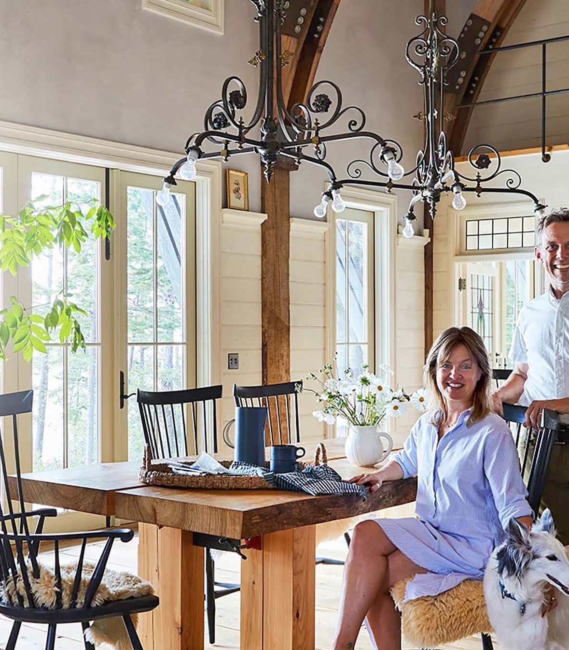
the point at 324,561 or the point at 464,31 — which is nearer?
the point at 324,561

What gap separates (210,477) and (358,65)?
4940 millimetres

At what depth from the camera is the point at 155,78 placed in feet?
19.3

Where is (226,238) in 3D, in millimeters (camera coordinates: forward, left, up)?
(6363, 368, 548)

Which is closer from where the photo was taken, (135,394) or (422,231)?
(135,394)

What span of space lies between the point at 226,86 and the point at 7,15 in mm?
2339

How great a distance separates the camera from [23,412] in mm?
3080

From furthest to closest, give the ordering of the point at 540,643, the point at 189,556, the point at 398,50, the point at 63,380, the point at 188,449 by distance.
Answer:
the point at 398,50 > the point at 63,380 > the point at 188,449 > the point at 189,556 > the point at 540,643

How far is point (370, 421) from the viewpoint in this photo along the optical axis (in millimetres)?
4063

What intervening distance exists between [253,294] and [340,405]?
2.66 m

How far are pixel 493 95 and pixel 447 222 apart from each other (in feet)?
4.02

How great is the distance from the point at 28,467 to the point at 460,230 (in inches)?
174

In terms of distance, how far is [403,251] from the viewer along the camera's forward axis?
26.7 ft

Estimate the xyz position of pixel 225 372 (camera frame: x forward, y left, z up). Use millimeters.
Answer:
(6373, 370, -298)

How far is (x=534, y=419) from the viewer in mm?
3301

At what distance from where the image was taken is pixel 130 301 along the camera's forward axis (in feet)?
19.4

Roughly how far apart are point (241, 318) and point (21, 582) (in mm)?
3632

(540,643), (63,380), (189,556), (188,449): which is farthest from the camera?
(63,380)

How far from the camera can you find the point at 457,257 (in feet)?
27.3

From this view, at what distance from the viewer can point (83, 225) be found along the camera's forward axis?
5601 millimetres

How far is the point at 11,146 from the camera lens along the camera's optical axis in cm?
511

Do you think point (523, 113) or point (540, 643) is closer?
point (540, 643)

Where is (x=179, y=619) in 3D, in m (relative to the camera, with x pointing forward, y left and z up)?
(3.67, 0.38, -1.05)
